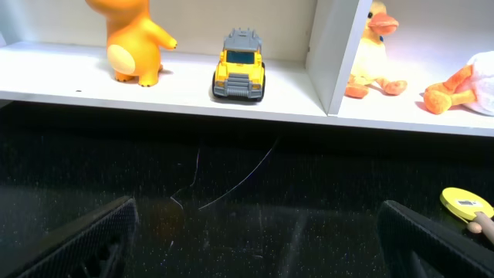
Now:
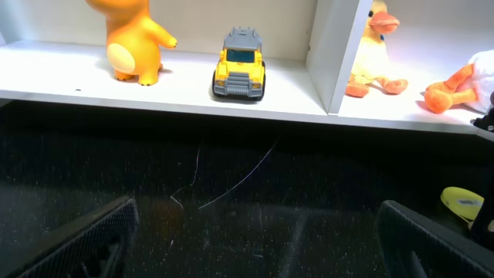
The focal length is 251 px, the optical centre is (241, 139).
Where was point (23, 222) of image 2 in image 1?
[23, 223]
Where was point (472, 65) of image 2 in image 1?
[471, 66]
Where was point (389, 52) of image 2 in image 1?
[388, 53]
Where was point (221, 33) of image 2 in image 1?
[221, 34]
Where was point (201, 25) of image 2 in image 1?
[201, 26]
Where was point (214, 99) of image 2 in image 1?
[213, 100]
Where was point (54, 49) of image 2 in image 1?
[54, 50]
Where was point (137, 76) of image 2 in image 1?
[137, 77]
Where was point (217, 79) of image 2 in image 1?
[217, 80]
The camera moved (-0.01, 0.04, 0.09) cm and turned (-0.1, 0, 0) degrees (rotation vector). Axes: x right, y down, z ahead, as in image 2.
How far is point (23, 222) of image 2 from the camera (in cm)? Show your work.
Same point in image 1: (23, 223)
Lens distortion: small
Without the rotation = (23, 223) rotated by (0.1, 0, 0) degrees = (23, 223)
Shift in y = 223 - 222 = 1 px, too small to triangulate
Depth by eye ≈ 25.6 cm
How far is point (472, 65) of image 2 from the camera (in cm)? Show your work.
Same point in image 1: (471, 66)
Lens distortion: small
Without the rotation = (471, 66) rotated by (0.1, 0, 0) degrees = (471, 66)
Shift in x = 471 - 472 = -1 px, too small to triangulate
Depth by eye ≈ 30.3 cm
